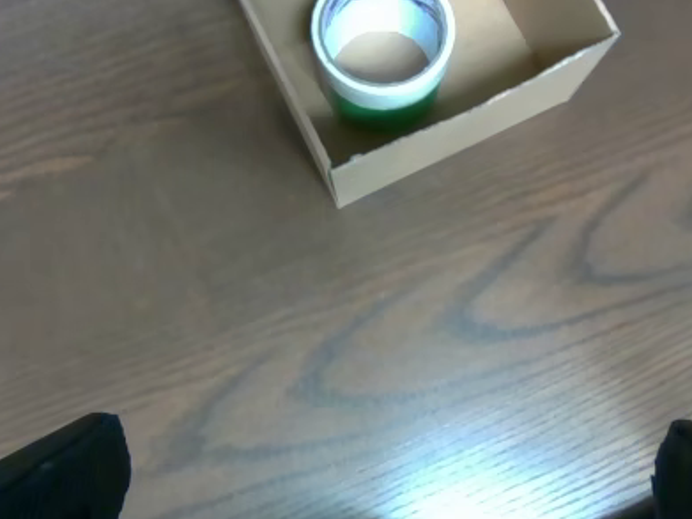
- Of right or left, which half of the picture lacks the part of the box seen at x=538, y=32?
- left
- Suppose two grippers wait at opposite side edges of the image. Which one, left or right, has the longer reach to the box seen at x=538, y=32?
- left
